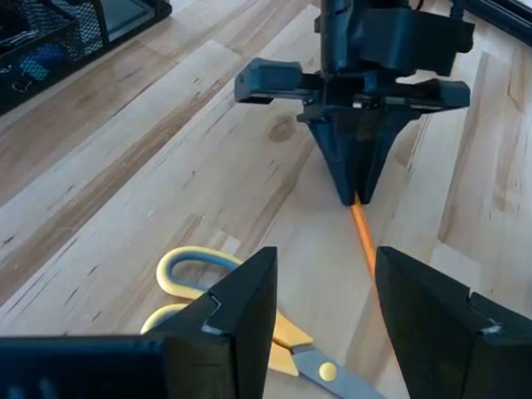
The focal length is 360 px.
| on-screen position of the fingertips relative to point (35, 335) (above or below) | Above |
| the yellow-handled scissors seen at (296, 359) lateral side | Left |
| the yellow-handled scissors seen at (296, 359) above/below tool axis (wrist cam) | 10.9 cm down |
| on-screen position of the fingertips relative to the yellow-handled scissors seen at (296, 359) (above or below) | Above |
